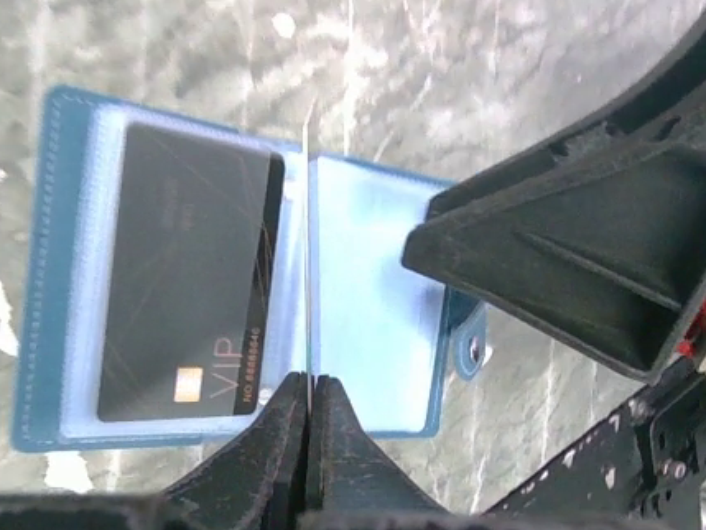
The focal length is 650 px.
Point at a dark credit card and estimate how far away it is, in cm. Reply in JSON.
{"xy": [199, 206], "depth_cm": 19.6}
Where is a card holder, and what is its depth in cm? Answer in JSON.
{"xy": [173, 280], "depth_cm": 19.3}
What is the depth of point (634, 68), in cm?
33.0
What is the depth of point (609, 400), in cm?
34.8
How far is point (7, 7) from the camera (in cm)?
17.3
